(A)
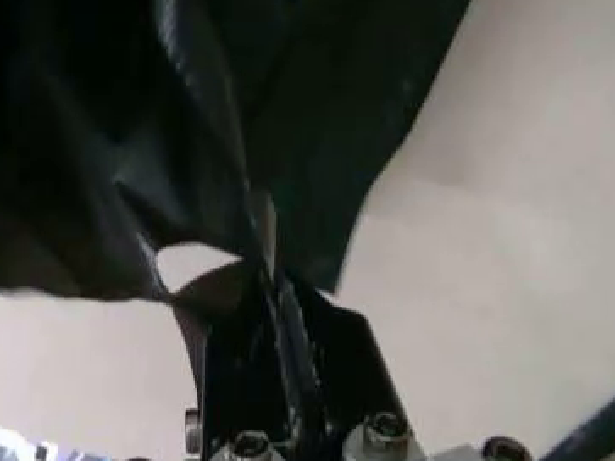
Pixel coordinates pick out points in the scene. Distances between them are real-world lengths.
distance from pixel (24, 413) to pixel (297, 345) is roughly 23 inches
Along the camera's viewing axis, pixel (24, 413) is 23 inches out.
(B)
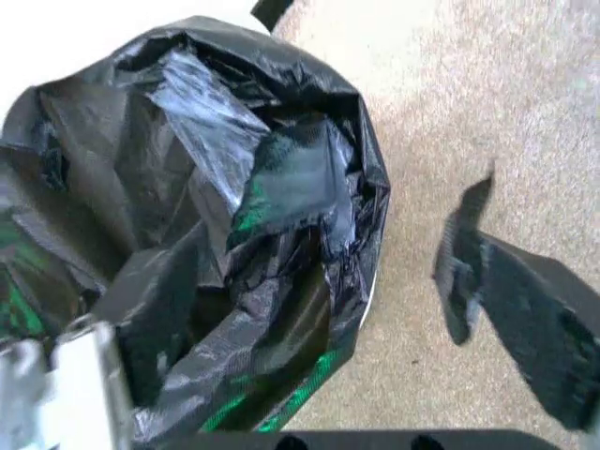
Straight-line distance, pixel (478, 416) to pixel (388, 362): 4 inches.
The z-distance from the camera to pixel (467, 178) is 15 inches.
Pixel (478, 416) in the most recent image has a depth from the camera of 13 inches.
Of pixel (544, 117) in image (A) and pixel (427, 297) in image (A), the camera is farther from pixel (427, 297) in image (A).
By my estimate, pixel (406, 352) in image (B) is 15 inches from the camera.
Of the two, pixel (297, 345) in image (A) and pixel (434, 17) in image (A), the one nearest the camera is pixel (297, 345) in image (A).
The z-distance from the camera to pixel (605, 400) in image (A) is 24 inches.
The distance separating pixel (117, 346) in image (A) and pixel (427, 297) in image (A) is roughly 12 inches.
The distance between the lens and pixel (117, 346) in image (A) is 20 inches.
